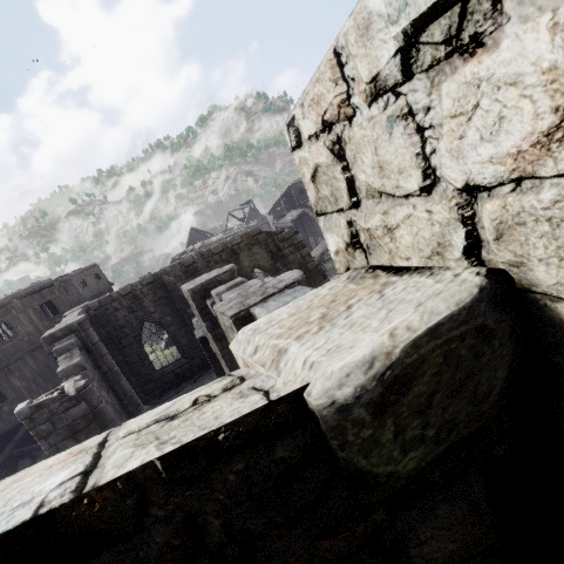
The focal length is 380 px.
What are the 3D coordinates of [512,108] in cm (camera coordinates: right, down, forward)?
(54, -40, 91)

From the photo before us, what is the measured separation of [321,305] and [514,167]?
2.44ft

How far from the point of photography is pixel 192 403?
119 centimetres

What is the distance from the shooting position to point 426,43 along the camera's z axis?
1036 millimetres

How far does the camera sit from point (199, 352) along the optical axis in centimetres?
2086

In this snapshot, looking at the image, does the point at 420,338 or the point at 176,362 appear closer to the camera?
the point at 420,338

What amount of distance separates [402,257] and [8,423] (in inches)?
956

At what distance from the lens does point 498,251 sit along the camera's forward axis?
3.64 ft

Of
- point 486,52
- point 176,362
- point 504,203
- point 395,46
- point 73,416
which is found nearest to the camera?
point 486,52

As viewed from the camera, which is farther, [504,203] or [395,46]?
[395,46]

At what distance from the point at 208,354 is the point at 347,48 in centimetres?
1373

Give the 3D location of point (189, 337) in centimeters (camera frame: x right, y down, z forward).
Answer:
(-512, 313, 2060)

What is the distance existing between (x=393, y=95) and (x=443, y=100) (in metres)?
0.19

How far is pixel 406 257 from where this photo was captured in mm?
1483

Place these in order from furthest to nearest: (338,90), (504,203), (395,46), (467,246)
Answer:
(338,90) → (467,246) → (395,46) → (504,203)

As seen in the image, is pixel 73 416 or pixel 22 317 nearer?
pixel 73 416

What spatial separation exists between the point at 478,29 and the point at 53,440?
37.4 feet

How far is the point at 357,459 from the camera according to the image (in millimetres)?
969

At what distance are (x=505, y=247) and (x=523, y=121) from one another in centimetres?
34

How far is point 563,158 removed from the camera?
86cm

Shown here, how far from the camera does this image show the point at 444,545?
120cm

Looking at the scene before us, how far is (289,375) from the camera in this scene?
1.06 meters

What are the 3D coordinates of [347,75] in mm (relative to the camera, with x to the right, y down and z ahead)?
(222, -689, 1330)
